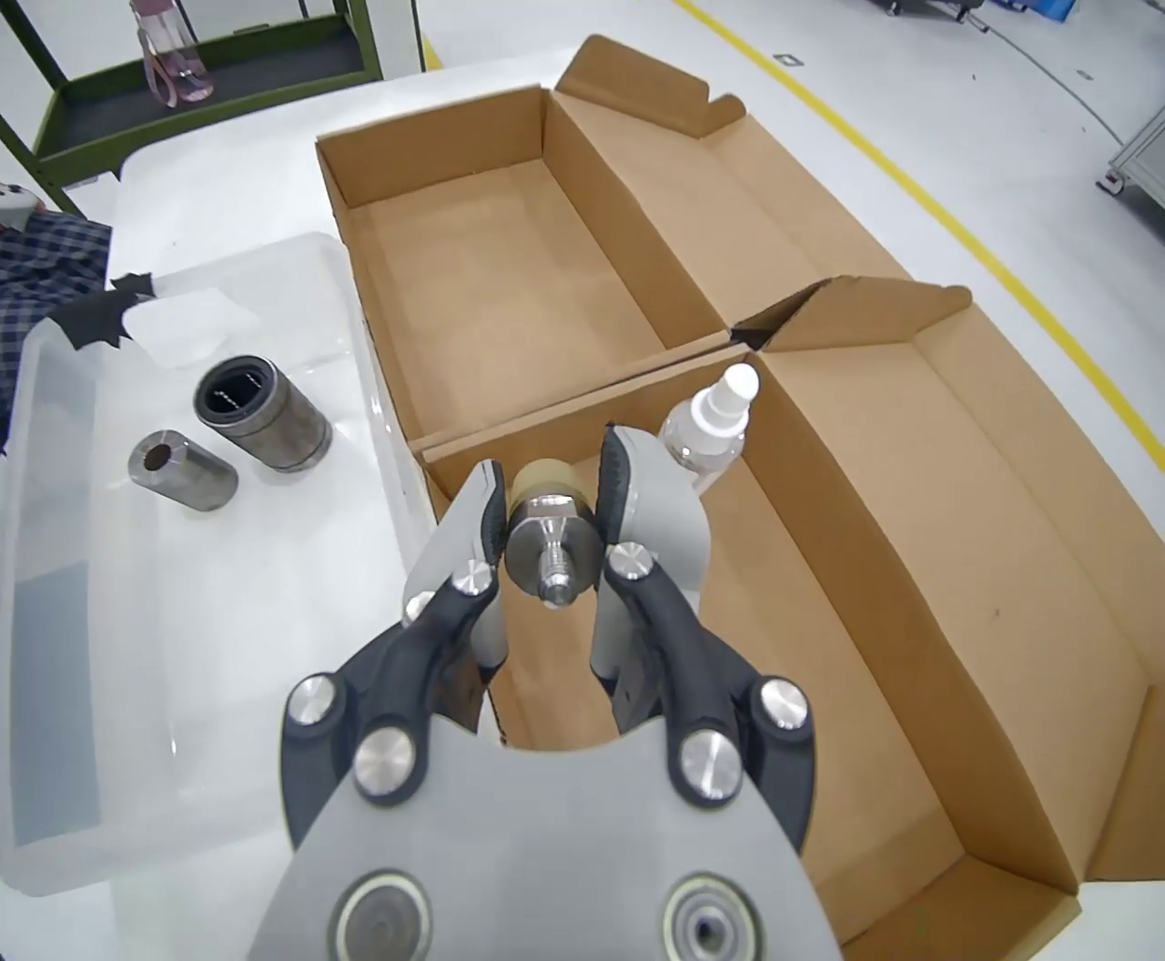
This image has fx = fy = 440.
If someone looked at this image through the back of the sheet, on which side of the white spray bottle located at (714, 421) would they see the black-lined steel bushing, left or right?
right

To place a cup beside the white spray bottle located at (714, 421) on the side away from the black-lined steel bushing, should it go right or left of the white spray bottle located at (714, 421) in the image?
right

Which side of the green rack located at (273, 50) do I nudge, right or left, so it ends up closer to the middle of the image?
left

